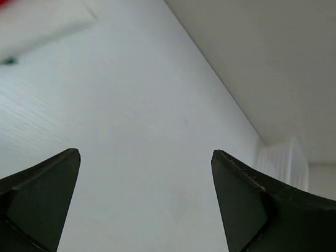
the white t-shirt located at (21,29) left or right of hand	left
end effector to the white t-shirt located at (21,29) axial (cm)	12
